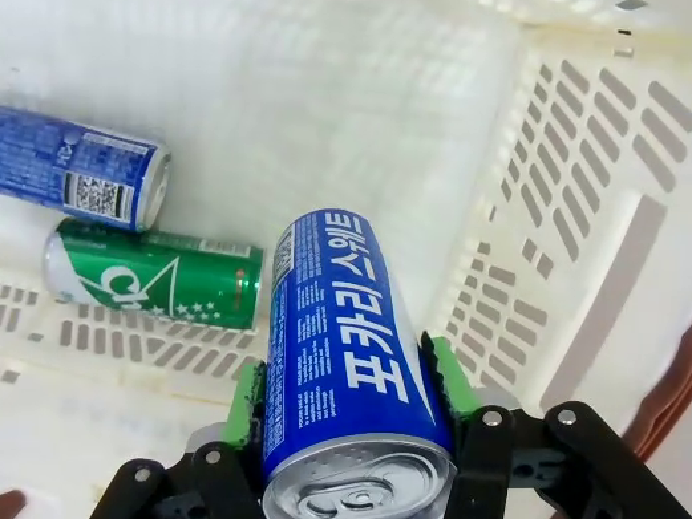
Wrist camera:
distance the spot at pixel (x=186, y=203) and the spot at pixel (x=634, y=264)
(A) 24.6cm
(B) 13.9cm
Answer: (A) 24.6cm
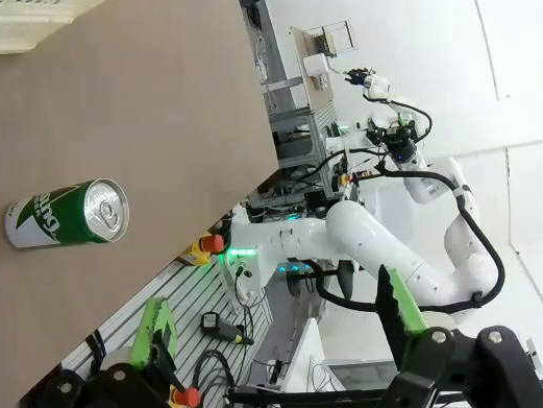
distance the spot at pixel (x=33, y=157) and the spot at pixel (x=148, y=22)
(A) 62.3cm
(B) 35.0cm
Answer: (B) 35.0cm
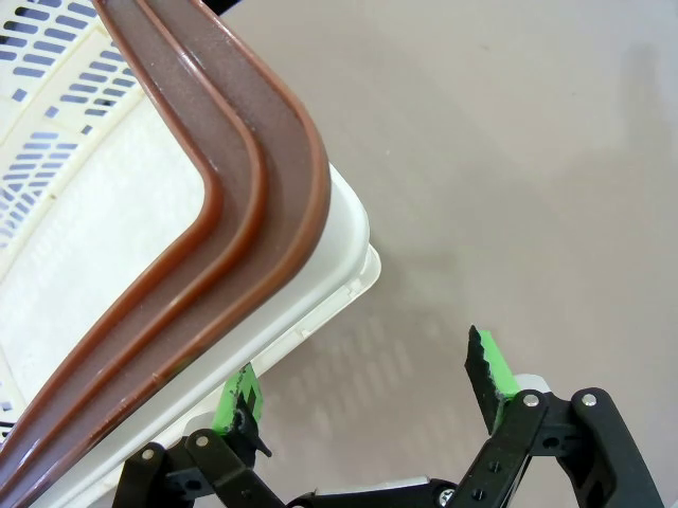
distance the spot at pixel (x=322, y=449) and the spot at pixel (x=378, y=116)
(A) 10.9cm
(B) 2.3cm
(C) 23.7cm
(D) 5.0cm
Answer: (C) 23.7cm
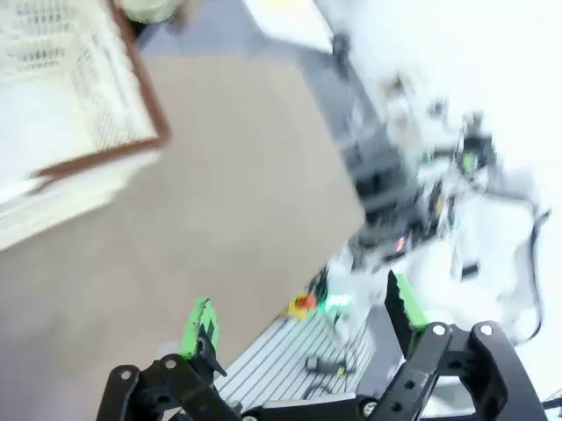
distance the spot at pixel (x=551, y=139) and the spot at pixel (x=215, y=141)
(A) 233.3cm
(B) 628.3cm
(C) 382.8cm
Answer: (C) 382.8cm
